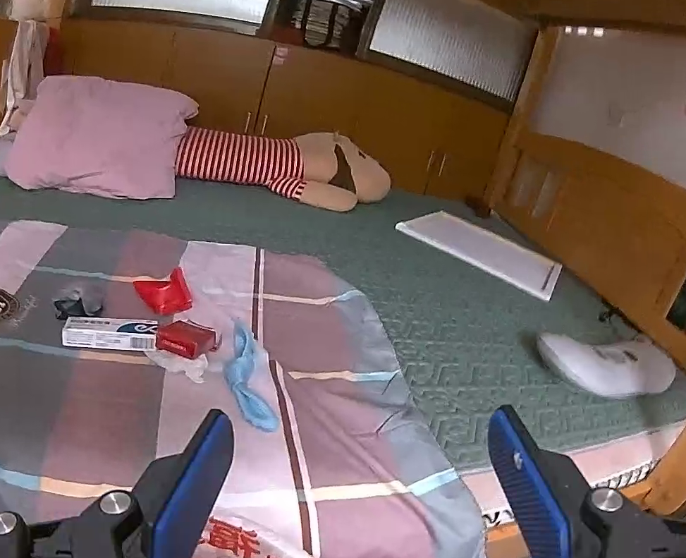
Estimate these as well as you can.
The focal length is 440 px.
Seen from the camera, the surface at (81, 532) lies at a depth of 0.063 m.
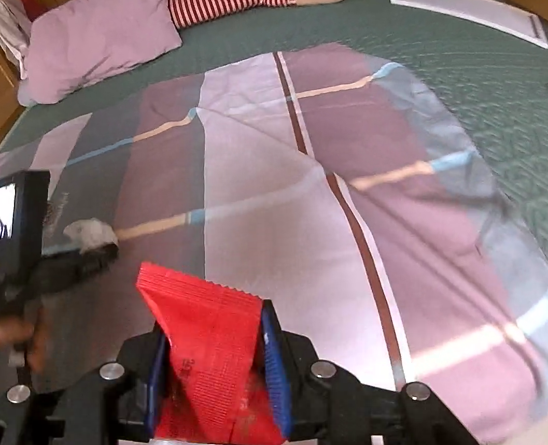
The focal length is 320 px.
Seen from the camera, the surface at (160, 172) lies at a depth of 0.404 m.
